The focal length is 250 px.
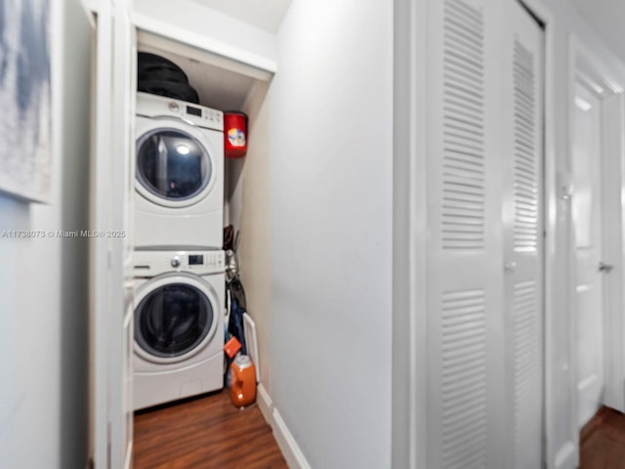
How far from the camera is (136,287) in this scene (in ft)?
5.09

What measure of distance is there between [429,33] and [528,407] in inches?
55.6

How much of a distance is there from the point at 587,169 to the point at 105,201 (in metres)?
2.49

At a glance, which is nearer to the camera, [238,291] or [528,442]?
[528,442]

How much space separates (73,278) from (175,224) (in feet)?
2.93

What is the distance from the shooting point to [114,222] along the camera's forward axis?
728 mm

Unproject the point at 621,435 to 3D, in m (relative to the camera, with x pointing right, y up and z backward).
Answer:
(1.84, -1.19, -1.46)

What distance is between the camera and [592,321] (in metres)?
1.59

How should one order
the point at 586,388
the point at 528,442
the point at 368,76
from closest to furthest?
the point at 368,76
the point at 528,442
the point at 586,388

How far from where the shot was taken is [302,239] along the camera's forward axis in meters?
1.17

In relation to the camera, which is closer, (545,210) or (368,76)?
(368,76)

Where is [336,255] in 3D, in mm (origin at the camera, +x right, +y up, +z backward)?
(89, -78, -910)

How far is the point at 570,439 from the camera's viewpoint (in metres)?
1.21

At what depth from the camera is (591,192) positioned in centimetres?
157

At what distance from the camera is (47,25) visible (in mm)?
539

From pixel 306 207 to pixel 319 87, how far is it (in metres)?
0.51

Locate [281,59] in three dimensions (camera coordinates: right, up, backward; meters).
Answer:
(-0.18, 1.01, -1.41)

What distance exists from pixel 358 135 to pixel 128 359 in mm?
1197

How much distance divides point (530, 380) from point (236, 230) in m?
2.23

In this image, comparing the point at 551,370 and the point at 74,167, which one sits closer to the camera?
the point at 74,167

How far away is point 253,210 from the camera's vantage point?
1.88 meters

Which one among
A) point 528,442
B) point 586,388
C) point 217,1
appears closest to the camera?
point 528,442

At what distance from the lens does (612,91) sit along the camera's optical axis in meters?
1.56
